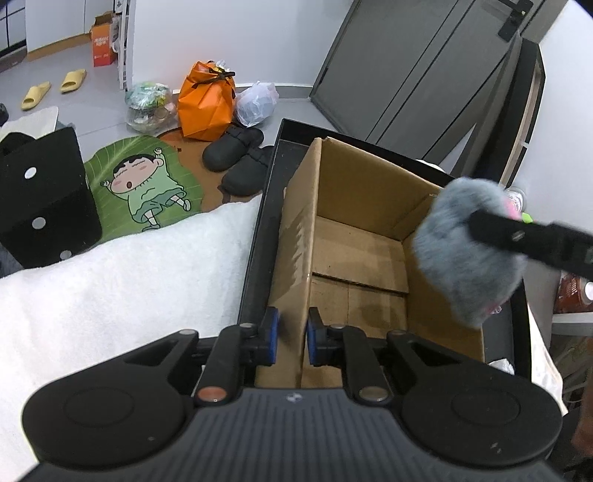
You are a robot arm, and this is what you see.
Prompt: how far the surface at column 295, row 358 from the surface at column 326, row 152
(a) 166 mm
(b) 77 mm
Response: a

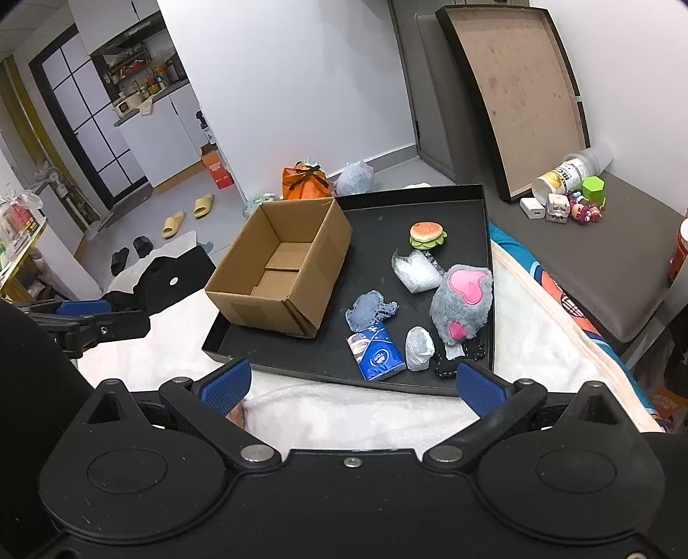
Prompt: how far the surface at column 505, row 126 from the surface at column 458, row 91
(a) 261 mm
(b) 122 mm
Response: b

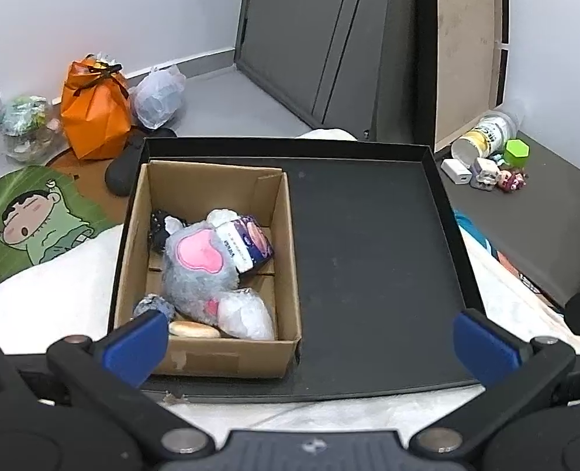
Prompt: how far the surface at column 258, row 267 from the surface at column 245, row 363
(a) 67 mm
(b) 39 mm
(c) 113 mm
(d) 23 mm
Response: c

